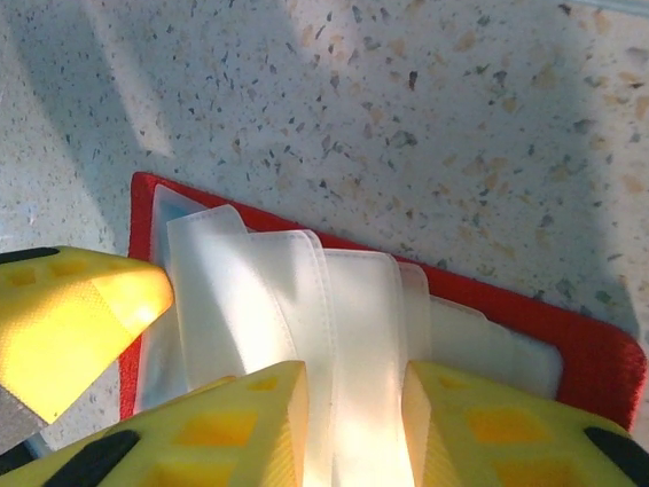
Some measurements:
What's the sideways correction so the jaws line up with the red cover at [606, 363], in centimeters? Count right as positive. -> +4.1
